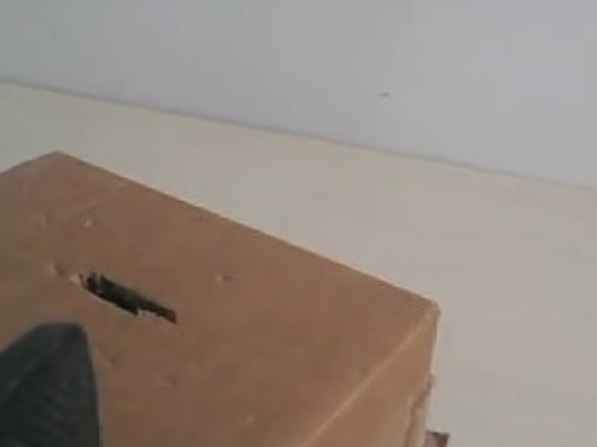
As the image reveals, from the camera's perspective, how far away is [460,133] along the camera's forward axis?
0.709 metres

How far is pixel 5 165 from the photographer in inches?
26.61

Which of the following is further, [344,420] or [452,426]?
[452,426]

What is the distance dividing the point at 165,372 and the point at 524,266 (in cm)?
32.4

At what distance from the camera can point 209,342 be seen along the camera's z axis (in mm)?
358

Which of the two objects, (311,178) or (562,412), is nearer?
(562,412)

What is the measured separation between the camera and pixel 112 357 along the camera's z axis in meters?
0.349

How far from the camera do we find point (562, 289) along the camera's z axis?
595 mm

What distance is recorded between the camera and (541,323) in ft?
1.855

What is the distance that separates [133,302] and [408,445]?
0.117 m

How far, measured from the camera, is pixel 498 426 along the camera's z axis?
1.615 ft

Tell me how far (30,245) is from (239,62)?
13.75 inches

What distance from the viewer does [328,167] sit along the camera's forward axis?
0.705 m

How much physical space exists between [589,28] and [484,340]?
0.228m

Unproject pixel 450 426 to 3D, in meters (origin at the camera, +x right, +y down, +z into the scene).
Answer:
(0.070, 0.093, 0.490)

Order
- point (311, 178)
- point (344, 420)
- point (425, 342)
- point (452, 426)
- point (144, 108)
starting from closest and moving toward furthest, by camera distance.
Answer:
point (344, 420)
point (425, 342)
point (452, 426)
point (311, 178)
point (144, 108)

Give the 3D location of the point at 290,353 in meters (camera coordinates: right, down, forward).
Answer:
(-0.003, 0.043, 0.356)

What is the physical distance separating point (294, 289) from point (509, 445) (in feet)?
0.514

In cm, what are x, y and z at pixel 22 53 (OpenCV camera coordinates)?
(-20.1, -12.5, 77.0)

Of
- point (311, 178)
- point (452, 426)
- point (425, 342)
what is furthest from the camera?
point (311, 178)

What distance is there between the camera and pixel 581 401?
512 mm

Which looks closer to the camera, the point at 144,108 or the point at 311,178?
the point at 311,178

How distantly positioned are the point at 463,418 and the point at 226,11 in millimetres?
343
